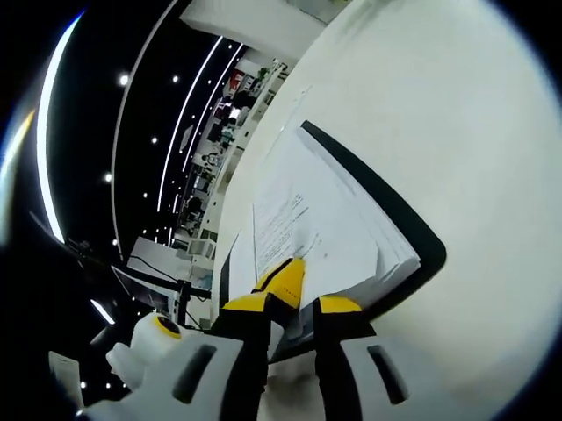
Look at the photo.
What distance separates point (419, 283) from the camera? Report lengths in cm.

7.9 cm

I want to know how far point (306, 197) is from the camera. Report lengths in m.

0.200 m

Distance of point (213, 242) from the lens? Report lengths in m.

3.073 m

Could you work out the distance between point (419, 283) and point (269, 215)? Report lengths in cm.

23.3 cm

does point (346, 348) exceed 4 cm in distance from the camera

yes

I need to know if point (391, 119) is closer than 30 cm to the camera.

yes

